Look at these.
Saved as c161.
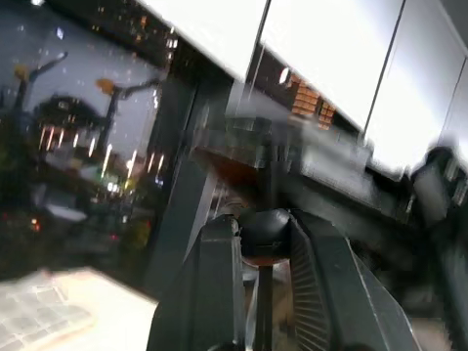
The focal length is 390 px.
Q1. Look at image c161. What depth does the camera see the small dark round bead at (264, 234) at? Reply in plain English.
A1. 97 millimetres or so.

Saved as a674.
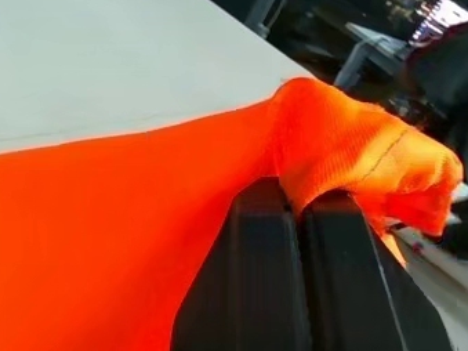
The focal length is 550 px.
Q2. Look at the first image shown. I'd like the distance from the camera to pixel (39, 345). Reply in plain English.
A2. Estimated at 453 millimetres.

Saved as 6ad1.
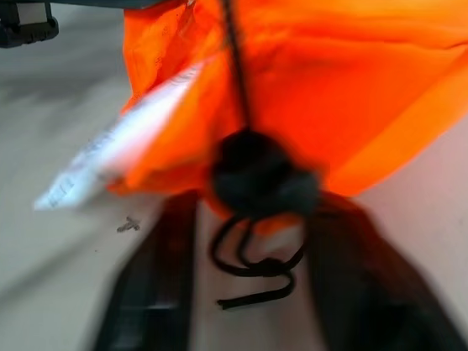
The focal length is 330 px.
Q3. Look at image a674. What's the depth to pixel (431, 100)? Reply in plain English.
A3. It's 954 millimetres away.

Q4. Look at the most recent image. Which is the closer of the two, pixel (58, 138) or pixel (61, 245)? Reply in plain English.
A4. Pixel (61, 245), I think.

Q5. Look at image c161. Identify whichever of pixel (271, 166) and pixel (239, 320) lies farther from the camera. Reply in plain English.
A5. Pixel (271, 166) is the farther one.

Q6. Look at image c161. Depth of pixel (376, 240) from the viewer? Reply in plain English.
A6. 116 millimetres.

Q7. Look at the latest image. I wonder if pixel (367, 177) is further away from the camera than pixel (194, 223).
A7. Yes

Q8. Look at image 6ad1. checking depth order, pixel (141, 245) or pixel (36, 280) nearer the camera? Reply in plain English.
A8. I'd say pixel (141, 245).

